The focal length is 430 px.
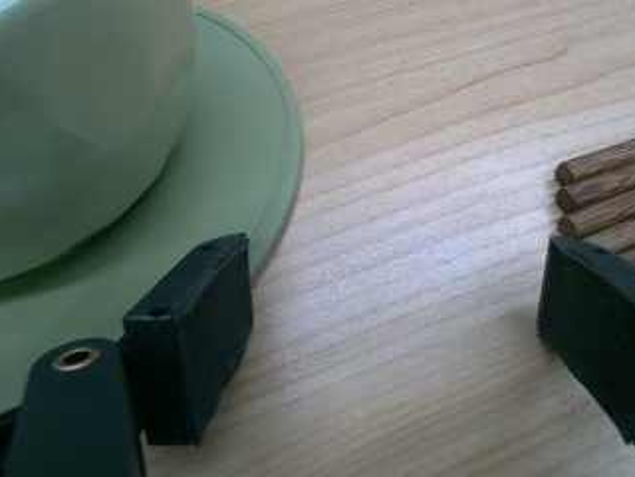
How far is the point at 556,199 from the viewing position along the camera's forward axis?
11.6 cm

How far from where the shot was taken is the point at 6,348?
105 millimetres

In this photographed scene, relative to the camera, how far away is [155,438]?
0.225 feet

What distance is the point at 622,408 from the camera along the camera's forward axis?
0.216 ft

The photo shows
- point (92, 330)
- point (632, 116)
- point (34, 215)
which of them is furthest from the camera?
point (632, 116)

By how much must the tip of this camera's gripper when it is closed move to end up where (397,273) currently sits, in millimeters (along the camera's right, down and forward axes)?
(2, 1, -3)

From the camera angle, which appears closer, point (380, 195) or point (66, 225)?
point (66, 225)

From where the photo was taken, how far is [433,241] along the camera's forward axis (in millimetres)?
113

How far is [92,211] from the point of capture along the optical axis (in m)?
0.091

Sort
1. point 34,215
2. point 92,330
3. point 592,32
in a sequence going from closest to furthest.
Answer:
point 34,215
point 92,330
point 592,32

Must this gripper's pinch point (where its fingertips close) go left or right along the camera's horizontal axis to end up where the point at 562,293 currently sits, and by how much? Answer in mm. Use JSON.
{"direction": "right", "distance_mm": 28}

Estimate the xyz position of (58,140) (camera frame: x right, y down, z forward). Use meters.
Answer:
(-0.040, -0.015, 0.070)

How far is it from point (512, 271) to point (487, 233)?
12 mm

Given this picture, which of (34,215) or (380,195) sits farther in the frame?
(380,195)

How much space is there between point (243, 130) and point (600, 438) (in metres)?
0.121

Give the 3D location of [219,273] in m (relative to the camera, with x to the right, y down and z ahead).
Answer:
(-0.017, 0.006, 0.077)

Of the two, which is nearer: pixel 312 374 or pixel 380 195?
pixel 312 374

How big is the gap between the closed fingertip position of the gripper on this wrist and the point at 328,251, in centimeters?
1.7

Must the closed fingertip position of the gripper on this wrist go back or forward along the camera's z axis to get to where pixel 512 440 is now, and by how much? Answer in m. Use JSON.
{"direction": "back", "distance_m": 0.024}

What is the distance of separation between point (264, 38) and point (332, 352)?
0.387ft

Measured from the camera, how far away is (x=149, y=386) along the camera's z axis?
67mm

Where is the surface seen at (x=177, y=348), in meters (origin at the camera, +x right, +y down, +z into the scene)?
(-0.020, 0.016, 0.064)

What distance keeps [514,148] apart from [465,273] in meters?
0.047

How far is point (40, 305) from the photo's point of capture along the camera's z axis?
0.110 metres

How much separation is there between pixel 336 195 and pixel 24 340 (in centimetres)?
8.3

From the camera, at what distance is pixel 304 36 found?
159 mm
